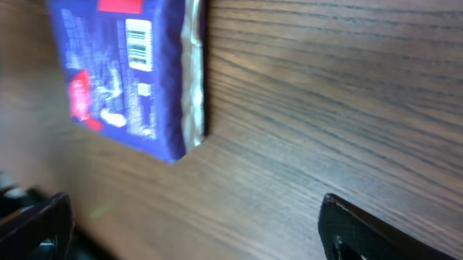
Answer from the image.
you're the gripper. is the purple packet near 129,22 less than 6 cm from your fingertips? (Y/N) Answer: N.
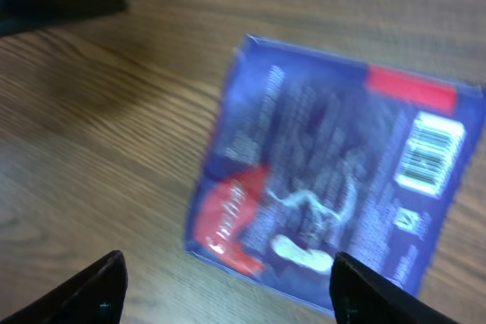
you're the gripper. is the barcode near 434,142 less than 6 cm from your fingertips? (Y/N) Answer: N.
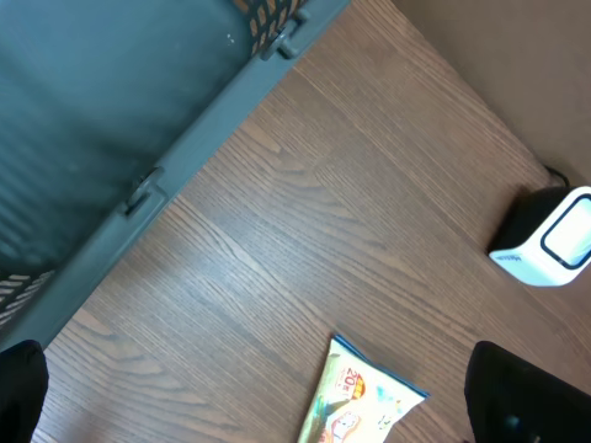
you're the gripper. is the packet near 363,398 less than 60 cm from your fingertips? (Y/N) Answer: Y.
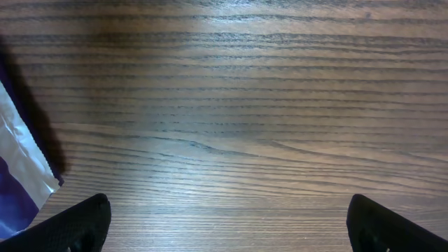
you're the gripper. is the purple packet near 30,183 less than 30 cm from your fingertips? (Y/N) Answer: Y.
